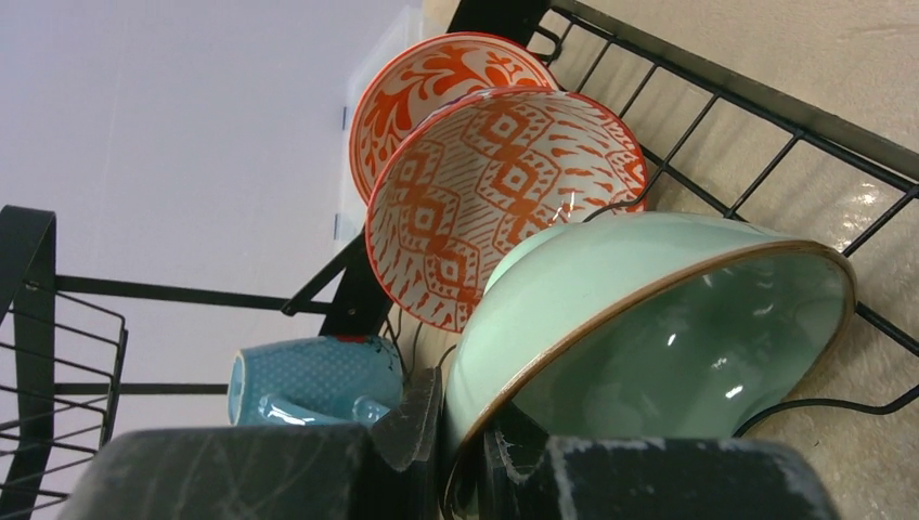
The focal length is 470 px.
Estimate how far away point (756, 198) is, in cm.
15.7
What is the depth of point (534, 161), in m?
0.224
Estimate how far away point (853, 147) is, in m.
0.131
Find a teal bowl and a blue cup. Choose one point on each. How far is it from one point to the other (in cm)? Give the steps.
Teal bowl: pixel (656, 320), depth: about 15.6 cm
Blue cup: pixel (323, 379), depth: about 30.8 cm
Offset in the image plane: about 16.7 cm
Depth offset = 30.8 - 15.6 = 15.2 cm
Straight-line distance = sqrt(offset in the image plane^2 + depth offset^2) = sqrt(16.7^2 + 15.2^2) = 22.6 cm
